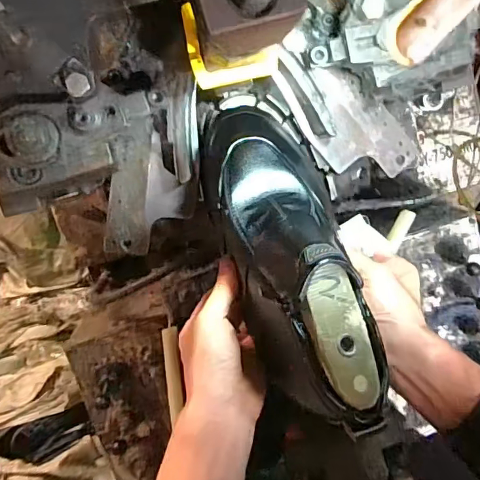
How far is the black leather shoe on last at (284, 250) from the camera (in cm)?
41.1
